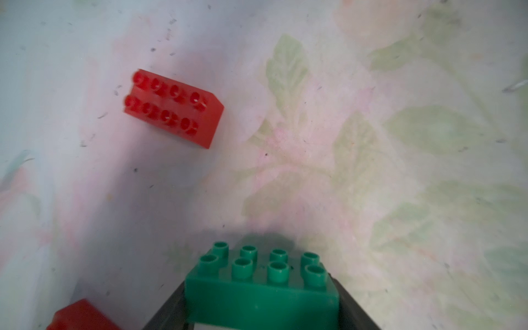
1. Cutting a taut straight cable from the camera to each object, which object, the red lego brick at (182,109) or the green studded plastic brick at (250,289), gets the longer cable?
The red lego brick.
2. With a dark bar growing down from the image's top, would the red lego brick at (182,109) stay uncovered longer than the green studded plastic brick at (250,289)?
No.
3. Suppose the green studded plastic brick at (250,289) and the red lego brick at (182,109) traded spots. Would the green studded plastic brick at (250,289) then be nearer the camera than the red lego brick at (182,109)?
No.
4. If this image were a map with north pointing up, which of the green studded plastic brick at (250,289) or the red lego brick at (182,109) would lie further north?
The red lego brick.
